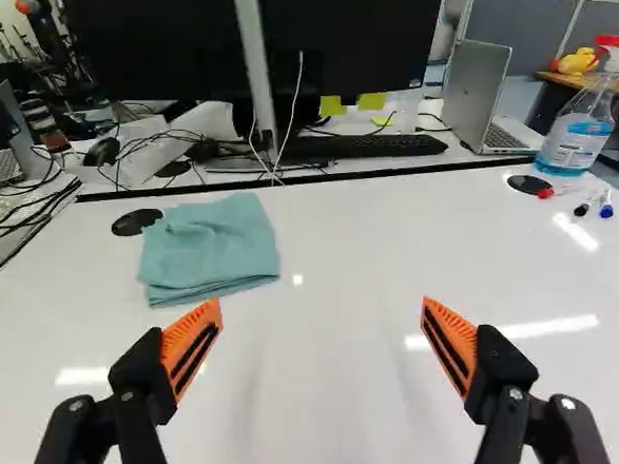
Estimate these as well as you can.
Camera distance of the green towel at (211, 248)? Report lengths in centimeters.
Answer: 39 cm or so.
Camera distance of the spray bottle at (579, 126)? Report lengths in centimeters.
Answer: 51 cm or so.
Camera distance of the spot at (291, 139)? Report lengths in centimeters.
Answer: 70 cm or so.
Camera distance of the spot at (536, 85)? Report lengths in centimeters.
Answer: 208 cm or so.
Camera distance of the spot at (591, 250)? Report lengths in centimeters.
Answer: 38 cm or so.
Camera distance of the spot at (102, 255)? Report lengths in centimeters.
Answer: 42 cm or so.
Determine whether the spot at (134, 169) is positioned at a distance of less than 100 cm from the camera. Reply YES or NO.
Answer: YES.
